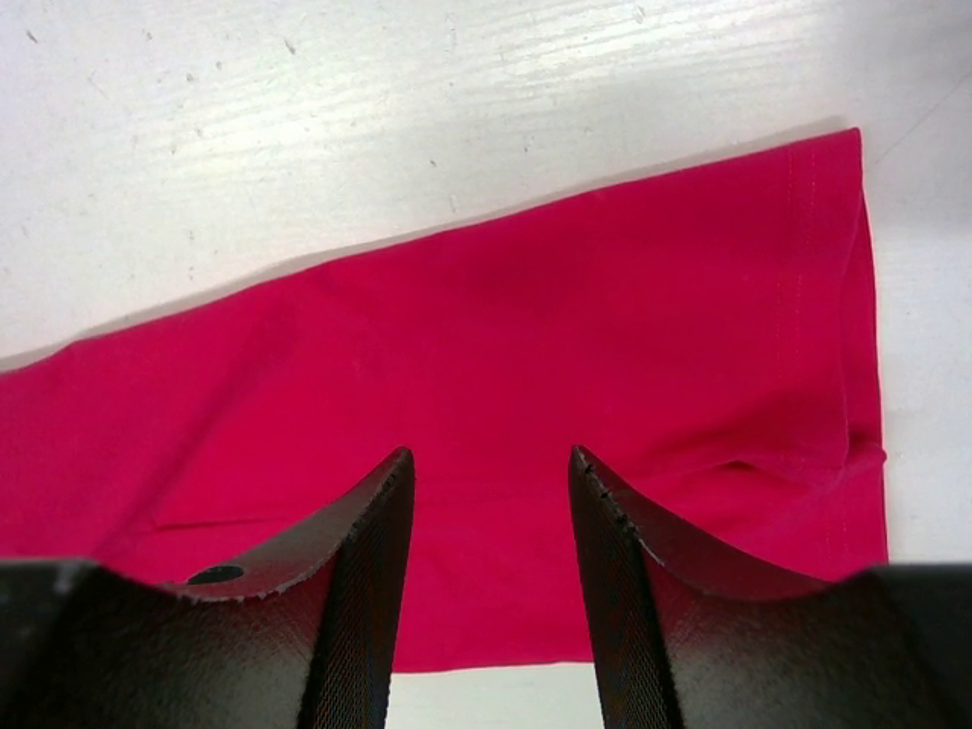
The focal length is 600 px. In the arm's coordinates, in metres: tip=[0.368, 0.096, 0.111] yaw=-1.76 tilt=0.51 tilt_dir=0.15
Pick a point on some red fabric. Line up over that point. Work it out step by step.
Red fabric: pixel (673, 322)
Going straight down, the gripper lands at: (540, 323)
Gap right in the picture: about 0.051 m
Gap up in the picture: about 0.003 m
Picture right, in the arm's axes = (cos(yaw), sin(yaw)) = (cos(-1.76), sin(-1.76)) = (-0.188, -0.982)
Picture up, in the arm's axes = (-sin(yaw), cos(yaw)) = (0.982, -0.188)
Move = gap right * picture right + gap up * picture up = 0.051 * (-0.188, -0.982) + 0.003 * (0.982, -0.188) = (-0.007, -0.051) m
Goal = tip + move = (0.368, 0.096) + (-0.007, -0.051) = (0.361, 0.045) m
Length of the move = sqrt((-0.007)^2 + (-0.051)^2) = 0.051 m
Lined up already (within 0.02 m)? 0.051 >= 0.02, so no
